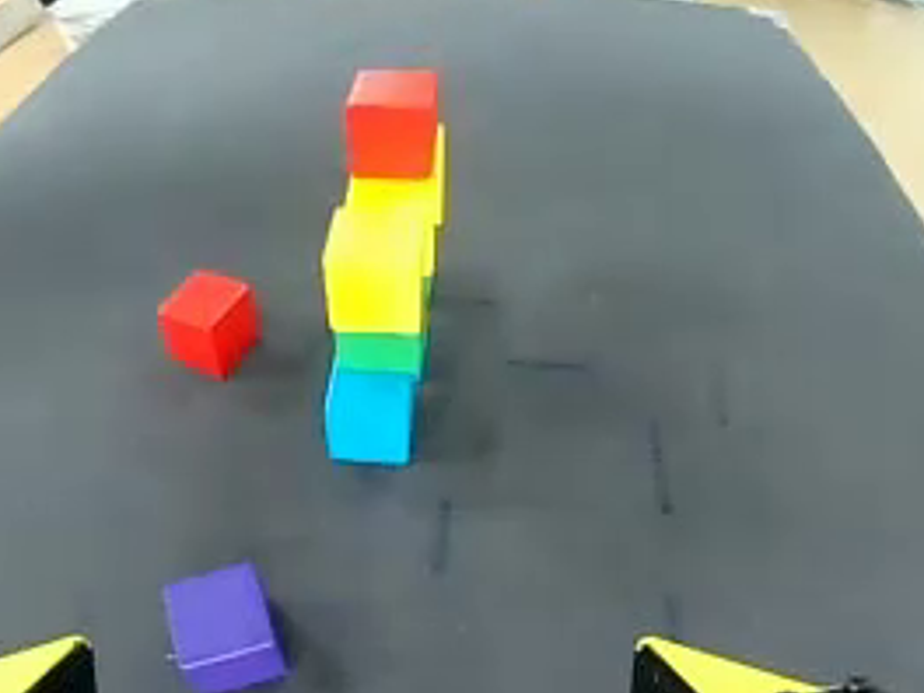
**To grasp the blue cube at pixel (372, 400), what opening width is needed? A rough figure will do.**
Something like 3 cm.

